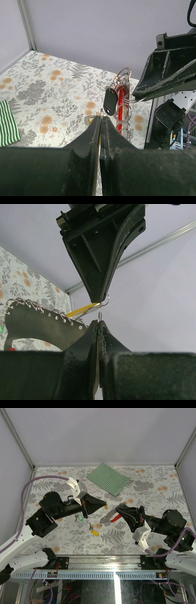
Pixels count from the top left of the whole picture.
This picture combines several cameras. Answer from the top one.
camera proximity pixel (x=87, y=164) vs pixel (x=194, y=49): pixel (x=87, y=164)
distance pixel (x=27, y=57) to pixel (x=142, y=158) (m): 0.95
pixel (x=23, y=115) distance from lens (m): 0.61
pixel (x=190, y=135) range from camera (m): 0.60
measured distance pixel (x=87, y=164) to pixel (x=194, y=49) (m): 0.19
pixel (x=27, y=57) range from camera (m): 0.87
camera-to-pixel (x=142, y=158) distance (m): 0.03
pixel (x=90, y=65) depth estimate (m): 0.91
